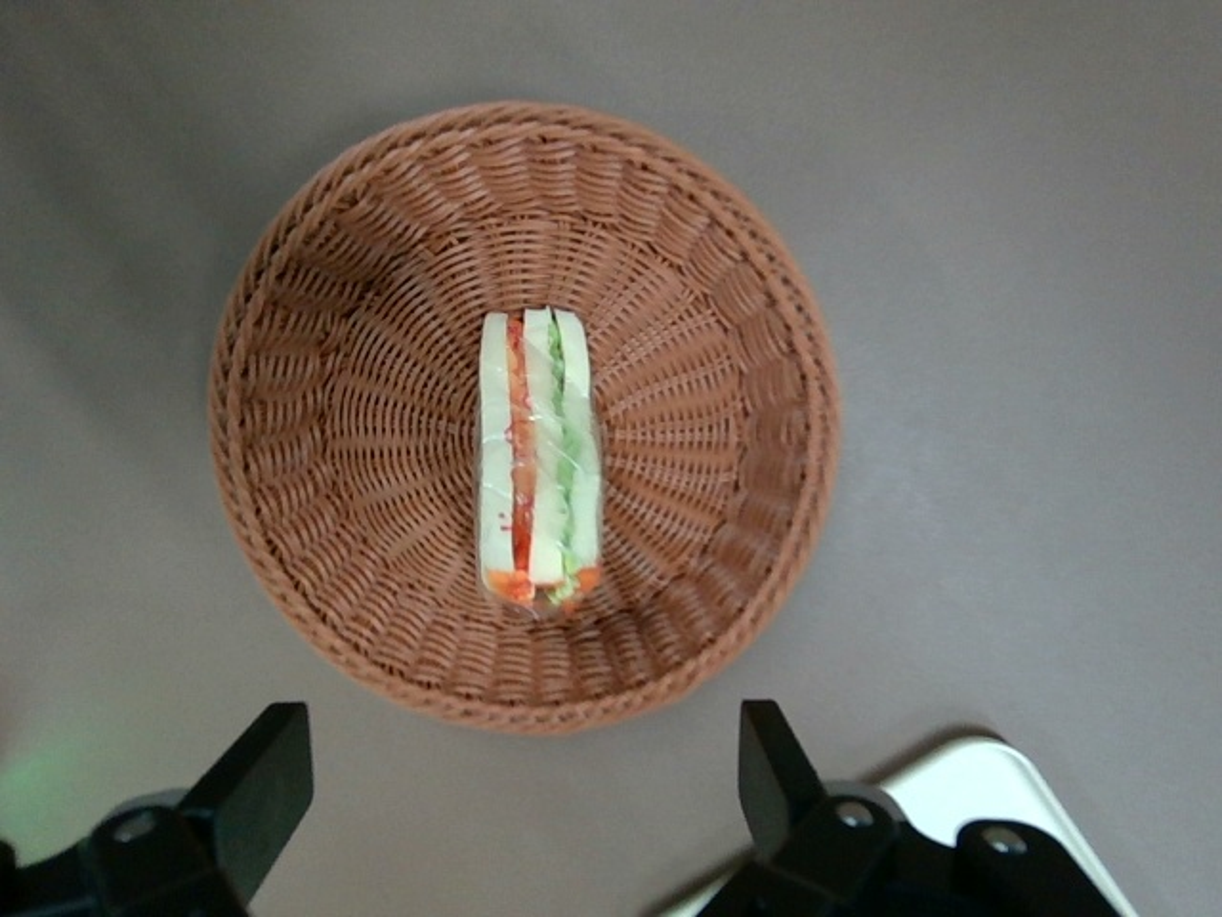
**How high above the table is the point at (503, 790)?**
It's 0.0 cm up.

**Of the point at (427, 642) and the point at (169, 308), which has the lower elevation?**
The point at (169, 308) is lower.

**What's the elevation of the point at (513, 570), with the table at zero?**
It's 12.7 cm up.

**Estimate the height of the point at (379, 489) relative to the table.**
It's 1.7 cm up.

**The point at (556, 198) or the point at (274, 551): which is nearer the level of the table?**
The point at (556, 198) is lower.

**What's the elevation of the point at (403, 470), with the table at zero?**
Its height is 1.8 cm.

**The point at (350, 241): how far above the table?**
Its height is 3.6 cm.

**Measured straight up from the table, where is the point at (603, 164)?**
Its height is 4.4 cm.

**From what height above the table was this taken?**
The camera is at 39.1 cm.

